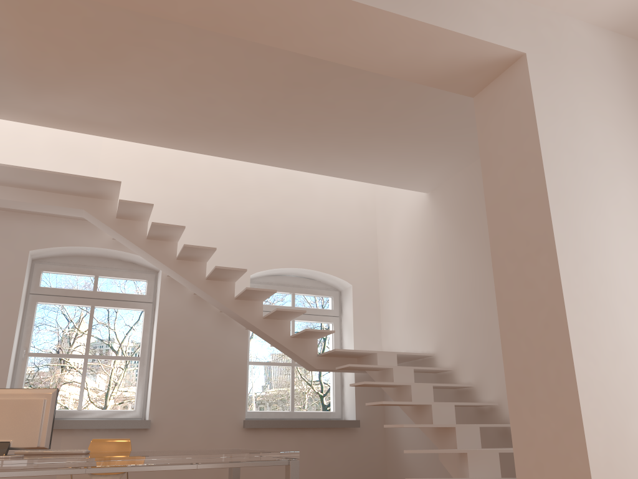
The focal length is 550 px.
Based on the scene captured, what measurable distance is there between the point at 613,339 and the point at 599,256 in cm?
44

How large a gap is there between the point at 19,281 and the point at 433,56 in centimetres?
449

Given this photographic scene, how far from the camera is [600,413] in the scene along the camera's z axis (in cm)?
264

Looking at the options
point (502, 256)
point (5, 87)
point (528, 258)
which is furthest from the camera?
point (5, 87)

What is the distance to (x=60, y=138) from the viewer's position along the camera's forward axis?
603 cm

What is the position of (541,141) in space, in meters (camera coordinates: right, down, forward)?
(1.24, -0.54, 3.07)

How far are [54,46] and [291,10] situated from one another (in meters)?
1.88

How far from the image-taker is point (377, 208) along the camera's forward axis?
7.30 metres

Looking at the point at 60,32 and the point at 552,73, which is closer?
the point at 552,73

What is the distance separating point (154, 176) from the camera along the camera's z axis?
6.30 meters

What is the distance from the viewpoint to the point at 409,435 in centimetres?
595

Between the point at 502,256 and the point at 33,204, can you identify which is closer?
the point at 502,256

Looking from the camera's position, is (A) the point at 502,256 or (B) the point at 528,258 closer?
(B) the point at 528,258

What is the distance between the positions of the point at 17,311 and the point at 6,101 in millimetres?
2073

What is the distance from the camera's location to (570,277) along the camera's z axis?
2.84 metres

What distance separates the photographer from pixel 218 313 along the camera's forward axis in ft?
20.0

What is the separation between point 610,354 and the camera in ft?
9.14

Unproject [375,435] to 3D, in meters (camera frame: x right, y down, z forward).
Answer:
(0.65, 2.26, 6.37)

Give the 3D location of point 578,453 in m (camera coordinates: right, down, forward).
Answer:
(1.22, 1.00, 2.59)

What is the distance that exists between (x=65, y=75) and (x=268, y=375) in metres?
5.38

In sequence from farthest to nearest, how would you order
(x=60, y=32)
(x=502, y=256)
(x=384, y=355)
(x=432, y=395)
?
(x=384, y=355) → (x=432, y=395) → (x=60, y=32) → (x=502, y=256)

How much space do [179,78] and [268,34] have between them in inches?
50.9

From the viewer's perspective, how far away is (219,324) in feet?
19.9
